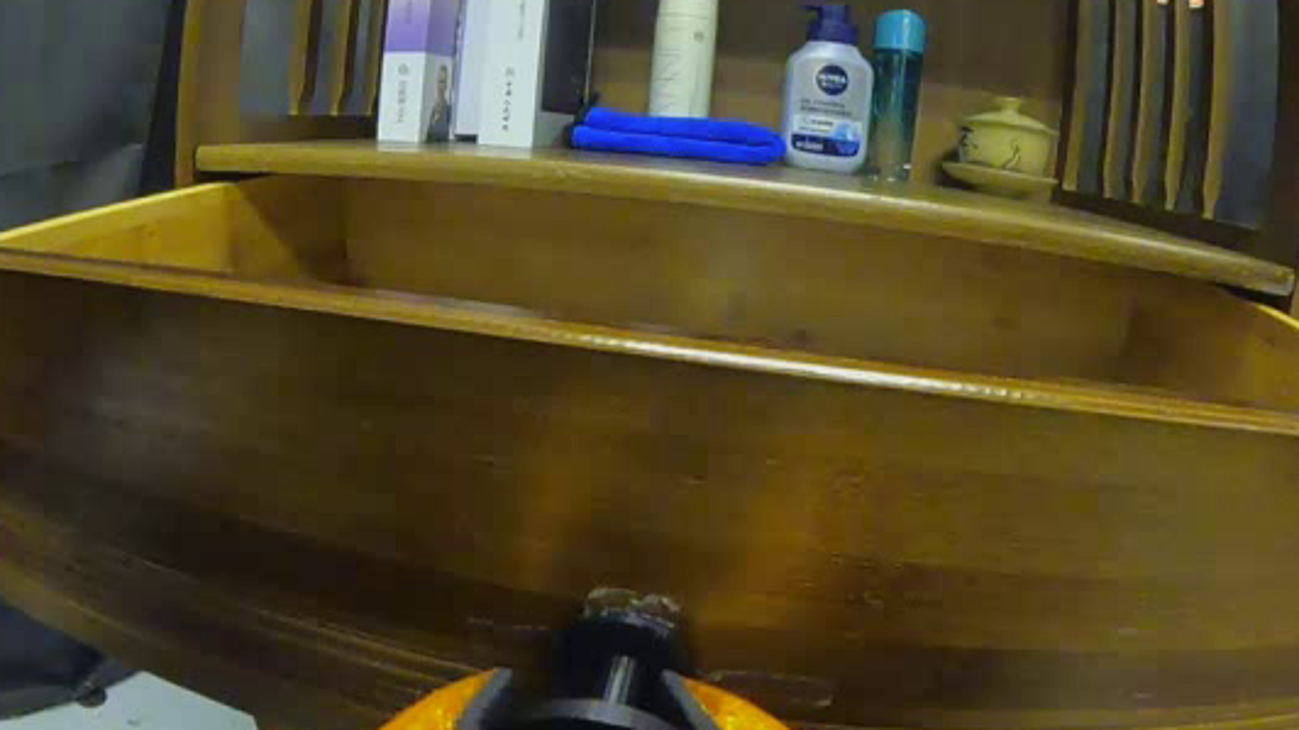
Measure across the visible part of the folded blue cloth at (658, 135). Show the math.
Physical span ≈ 13.8 cm
Edge pixels: (570, 127), (784, 147)
Span in the image = √((784 - 570)² + (147 - 127)²) = 215 px
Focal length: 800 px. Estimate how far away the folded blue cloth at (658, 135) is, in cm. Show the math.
Distance from the camera = focal length × physical span / span in the image = 800 × 13.8 / 215 = 51.3 cm
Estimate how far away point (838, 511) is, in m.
0.139
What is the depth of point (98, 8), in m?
0.721
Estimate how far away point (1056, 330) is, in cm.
39.4
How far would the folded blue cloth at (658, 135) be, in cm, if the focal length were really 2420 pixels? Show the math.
Distance from the camera = focal length × physical span / span in the image = 2420 × 13.8 / 215 = 155.3 cm
